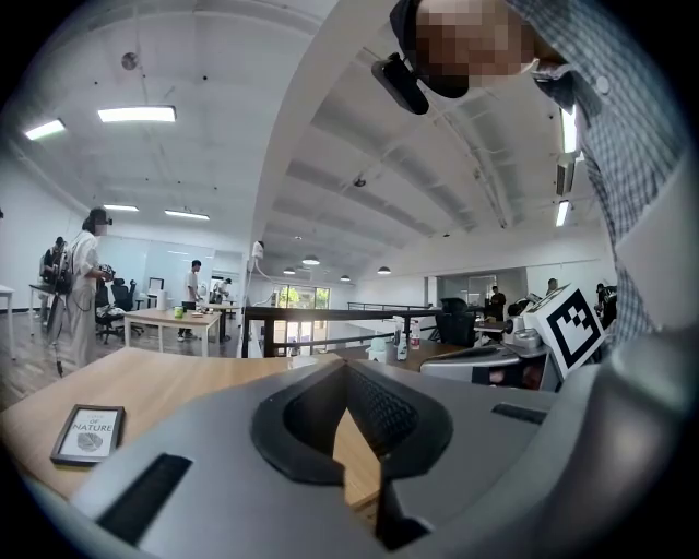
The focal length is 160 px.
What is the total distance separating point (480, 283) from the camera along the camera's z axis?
4.645 m

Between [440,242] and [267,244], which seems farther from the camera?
[267,244]

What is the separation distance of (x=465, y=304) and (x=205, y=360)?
1.978 meters

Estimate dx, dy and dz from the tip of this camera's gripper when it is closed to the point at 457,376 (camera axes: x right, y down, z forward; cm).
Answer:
(9.5, 3.7, 1.5)

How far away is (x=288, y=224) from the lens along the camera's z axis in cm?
517.3

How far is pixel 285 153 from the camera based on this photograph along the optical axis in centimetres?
111.0

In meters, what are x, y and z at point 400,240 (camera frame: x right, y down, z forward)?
(2.006, -1.509, 6.038)

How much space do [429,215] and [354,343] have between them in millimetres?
4620

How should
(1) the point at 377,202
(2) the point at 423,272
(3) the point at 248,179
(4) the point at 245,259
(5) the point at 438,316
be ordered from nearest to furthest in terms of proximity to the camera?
(5) the point at 438,316
(3) the point at 248,179
(1) the point at 377,202
(4) the point at 245,259
(2) the point at 423,272

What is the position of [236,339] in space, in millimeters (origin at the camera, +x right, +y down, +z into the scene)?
(-2697, 1432, 3437)

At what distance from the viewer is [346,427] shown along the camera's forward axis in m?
0.349

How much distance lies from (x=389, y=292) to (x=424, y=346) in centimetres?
477.6

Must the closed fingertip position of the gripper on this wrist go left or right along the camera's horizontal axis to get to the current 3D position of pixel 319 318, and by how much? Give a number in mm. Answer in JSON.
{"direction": "left", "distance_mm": 210}

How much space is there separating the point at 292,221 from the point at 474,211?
5.437 meters

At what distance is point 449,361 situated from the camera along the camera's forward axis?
0.137 m

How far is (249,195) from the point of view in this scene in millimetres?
3803

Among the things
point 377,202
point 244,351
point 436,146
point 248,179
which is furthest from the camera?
point 377,202

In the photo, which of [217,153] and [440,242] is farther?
[440,242]

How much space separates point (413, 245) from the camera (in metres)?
5.848

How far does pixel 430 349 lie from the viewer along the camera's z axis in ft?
3.902

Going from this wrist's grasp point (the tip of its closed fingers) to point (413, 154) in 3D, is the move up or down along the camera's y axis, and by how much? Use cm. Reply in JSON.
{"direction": "up", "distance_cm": 230.7}

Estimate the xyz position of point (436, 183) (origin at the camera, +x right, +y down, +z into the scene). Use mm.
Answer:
(1938, -2111, 3055)

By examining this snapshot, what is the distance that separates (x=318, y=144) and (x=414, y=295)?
5.063m

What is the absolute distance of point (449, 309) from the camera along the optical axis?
1524mm

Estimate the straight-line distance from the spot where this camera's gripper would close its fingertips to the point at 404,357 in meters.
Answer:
0.995

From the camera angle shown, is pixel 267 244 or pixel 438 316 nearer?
pixel 438 316

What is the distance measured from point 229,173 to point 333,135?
103.33 inches
